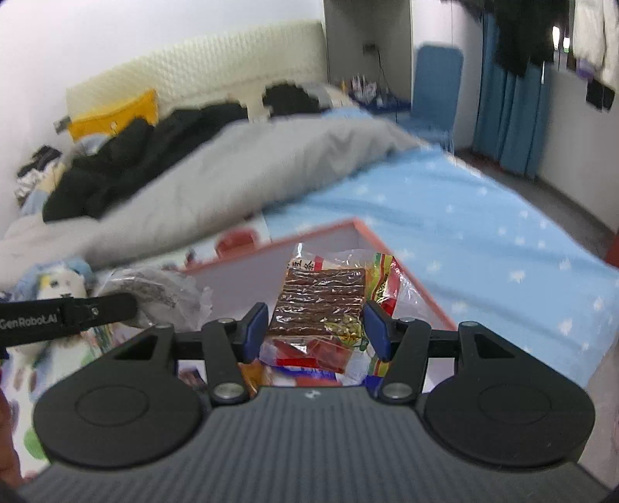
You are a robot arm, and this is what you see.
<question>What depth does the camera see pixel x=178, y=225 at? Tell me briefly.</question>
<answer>Depth: 22.5in.</answer>
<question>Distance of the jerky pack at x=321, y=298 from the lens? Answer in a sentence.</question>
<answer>It's roughly 6.0in from the lens.</answer>
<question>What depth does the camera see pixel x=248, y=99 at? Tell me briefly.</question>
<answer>Roughly 64.0in.</answer>
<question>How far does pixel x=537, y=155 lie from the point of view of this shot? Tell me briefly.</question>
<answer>Estimated at 62.6in.</answer>
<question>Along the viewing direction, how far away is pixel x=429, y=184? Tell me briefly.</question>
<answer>Close to 28.1in.</answer>
